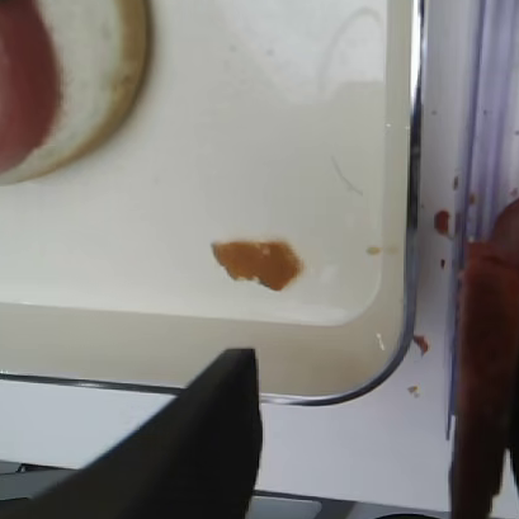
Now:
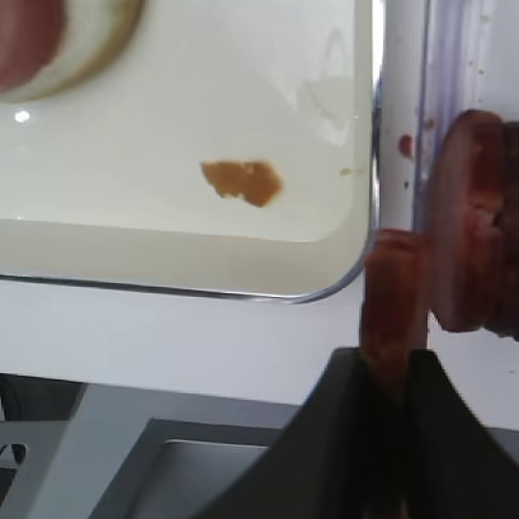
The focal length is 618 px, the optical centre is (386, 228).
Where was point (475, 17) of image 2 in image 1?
out of view
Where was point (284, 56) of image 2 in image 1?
[306, 128]
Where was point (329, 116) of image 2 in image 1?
[356, 192]
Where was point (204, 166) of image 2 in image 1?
[215, 247]
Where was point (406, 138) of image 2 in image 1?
[443, 214]
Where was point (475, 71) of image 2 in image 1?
out of view
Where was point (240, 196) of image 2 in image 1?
[255, 278]
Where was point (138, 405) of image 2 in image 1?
hidden
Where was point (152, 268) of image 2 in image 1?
[160, 362]
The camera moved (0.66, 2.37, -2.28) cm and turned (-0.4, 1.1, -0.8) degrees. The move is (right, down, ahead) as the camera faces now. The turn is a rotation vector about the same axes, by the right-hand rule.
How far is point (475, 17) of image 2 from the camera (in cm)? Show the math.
Same point in image 1: out of view, so can't triangulate
Depth by eye: about 17.9 cm
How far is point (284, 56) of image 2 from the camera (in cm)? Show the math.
Same point in image 1: (306, 128)
Lens distortion: small
With the camera's turn undone = (306, 128) rotated by (0.4, -1.1, 0.8) degrees = (295, 122)
Shift in y = 122 - 56 = 66 px
Pixels from centre = 122 - 228 = -106 px
Depth = (focal length * move down - pixels from centre * move ahead) / shift = (618 * 2.37 - (-106) * (-2.28)) / 66 = (1464.66 - 241.68) / 66 = 1222.98 / 66 = 18.5 cm
